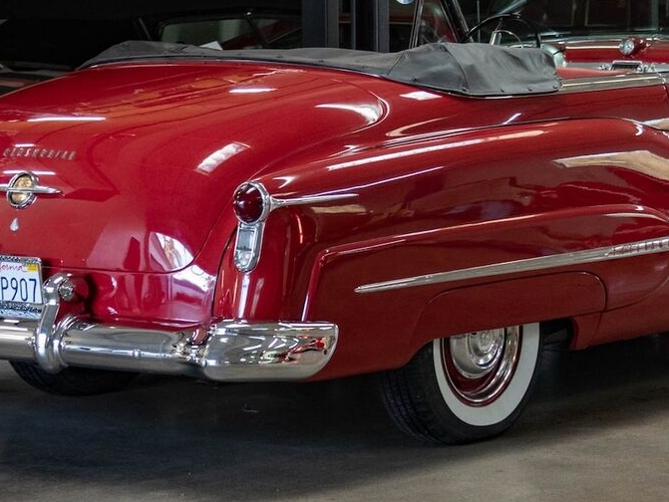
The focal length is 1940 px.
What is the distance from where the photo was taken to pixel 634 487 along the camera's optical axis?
505 centimetres

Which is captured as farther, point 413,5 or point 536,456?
point 413,5

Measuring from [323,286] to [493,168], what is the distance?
68 centimetres

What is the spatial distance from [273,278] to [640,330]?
1480 mm

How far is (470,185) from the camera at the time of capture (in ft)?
17.1

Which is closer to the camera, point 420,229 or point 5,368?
point 420,229

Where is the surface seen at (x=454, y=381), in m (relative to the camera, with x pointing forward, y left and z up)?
(5.43, -0.33, -0.37)

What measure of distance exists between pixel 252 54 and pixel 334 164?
3.52 feet

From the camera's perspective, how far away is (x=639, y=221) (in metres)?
5.64

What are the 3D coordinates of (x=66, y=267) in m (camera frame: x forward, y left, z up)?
(5.11, 0.70, -0.04)

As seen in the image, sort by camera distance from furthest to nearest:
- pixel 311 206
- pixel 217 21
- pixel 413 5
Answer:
pixel 217 21 > pixel 413 5 > pixel 311 206

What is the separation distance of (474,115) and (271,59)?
72cm

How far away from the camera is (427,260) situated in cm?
508

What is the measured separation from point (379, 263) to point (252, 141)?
18.3 inches

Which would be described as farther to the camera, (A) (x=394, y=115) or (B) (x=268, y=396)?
(B) (x=268, y=396)

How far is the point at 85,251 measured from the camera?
508cm

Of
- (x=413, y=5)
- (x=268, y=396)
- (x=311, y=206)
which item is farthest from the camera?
(x=413, y=5)

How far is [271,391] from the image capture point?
632cm

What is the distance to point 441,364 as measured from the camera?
17.6ft

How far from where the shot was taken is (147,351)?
15.8 feet

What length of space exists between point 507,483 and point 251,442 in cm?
89

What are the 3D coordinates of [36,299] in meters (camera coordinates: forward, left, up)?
(5.16, 0.78, -0.13)

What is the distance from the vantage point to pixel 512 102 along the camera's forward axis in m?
5.61
